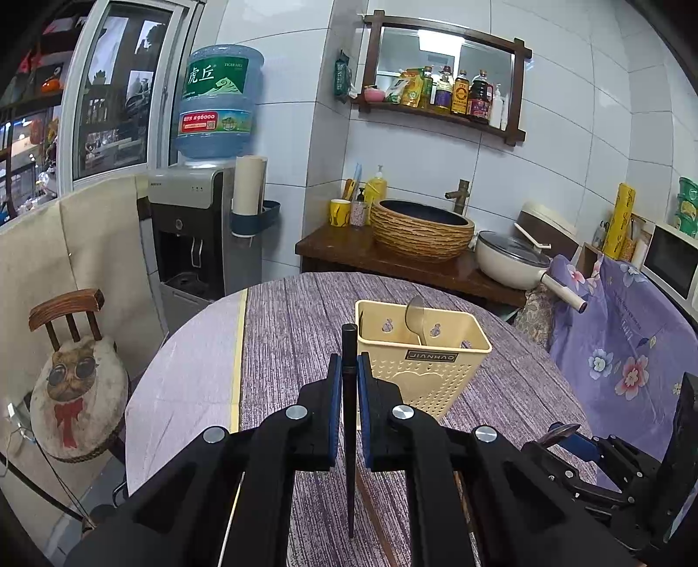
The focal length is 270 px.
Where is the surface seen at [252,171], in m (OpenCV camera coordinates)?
(-0.262, -0.328, 0.635)

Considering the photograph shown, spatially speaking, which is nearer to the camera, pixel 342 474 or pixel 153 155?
pixel 342 474

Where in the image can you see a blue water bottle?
[216,102]

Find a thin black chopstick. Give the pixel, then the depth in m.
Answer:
(348,418), 0.121 m

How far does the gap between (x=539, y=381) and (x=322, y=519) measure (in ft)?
1.492

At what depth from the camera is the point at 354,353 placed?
0.375 feet

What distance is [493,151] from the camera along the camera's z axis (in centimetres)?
93.8

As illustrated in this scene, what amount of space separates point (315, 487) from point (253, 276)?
855 millimetres

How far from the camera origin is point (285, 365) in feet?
1.290

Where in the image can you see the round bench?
(288, 322)

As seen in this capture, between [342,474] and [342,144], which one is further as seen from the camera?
[342,144]

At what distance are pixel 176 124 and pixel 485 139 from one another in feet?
4.096

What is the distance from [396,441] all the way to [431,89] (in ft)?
3.960

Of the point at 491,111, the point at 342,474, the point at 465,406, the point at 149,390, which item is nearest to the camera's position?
the point at 342,474

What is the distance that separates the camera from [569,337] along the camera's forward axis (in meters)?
0.628

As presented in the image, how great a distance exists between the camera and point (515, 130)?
32.47 inches

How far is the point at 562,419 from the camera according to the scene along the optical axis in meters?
0.321

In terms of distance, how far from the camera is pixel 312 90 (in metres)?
0.673

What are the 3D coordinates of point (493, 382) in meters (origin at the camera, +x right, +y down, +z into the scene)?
(0.255, 0.159, 0.407)

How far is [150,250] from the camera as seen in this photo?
29.81 inches
